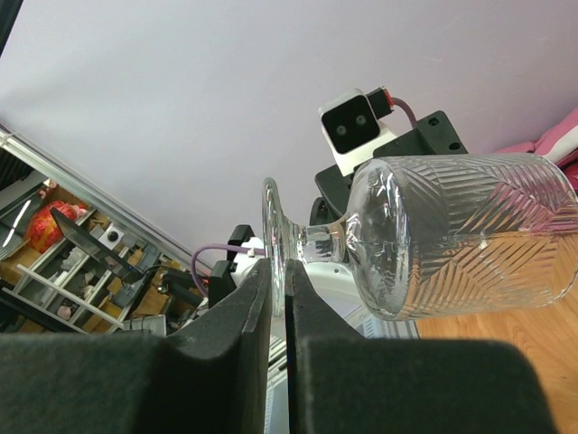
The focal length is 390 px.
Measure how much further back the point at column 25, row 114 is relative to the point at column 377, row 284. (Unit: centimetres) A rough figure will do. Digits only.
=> 64
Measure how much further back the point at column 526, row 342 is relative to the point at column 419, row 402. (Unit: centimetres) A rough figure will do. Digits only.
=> 55
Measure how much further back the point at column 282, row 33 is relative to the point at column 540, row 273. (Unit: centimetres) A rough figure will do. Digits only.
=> 55
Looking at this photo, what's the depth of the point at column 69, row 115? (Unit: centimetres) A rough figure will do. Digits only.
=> 77
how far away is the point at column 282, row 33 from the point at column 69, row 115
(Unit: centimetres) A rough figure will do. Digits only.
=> 45
